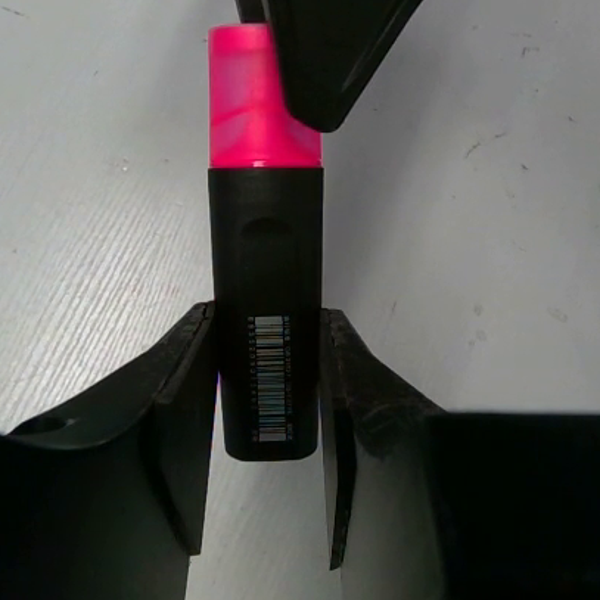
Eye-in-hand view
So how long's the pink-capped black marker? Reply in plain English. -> Along its longest axis, the pink-capped black marker measures 10.4 centimetres.
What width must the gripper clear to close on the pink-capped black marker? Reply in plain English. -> Side to side, the width of the pink-capped black marker is about 2.6 centimetres.
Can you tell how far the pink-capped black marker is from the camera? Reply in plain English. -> In this image, the depth of the pink-capped black marker is roughly 13.3 centimetres.
